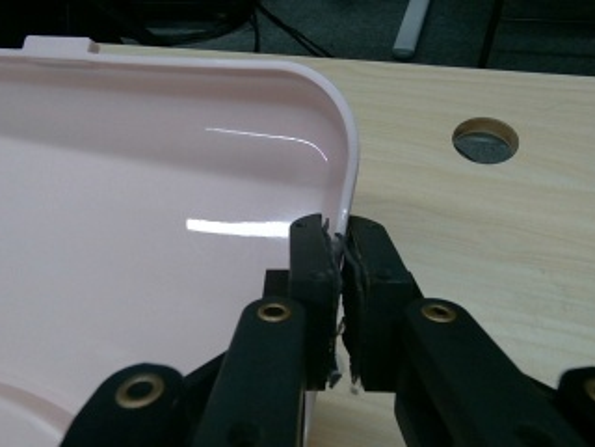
The depth of the spot at pixel (357,97) is 14.6 inches.
Depth-wise, the spot at pixel (515,54) exceeds the spot at pixel (285,313) by 46.0 inches.
Depth comparison of the spot at pixel (17,157) and the spot at pixel (547,129): the farther is the spot at pixel (547,129).
The depth of the spot at pixel (361,190) is 12.5 inches.
The camera sees the spot at pixel (568,103) at a depth of 12.9 inches.
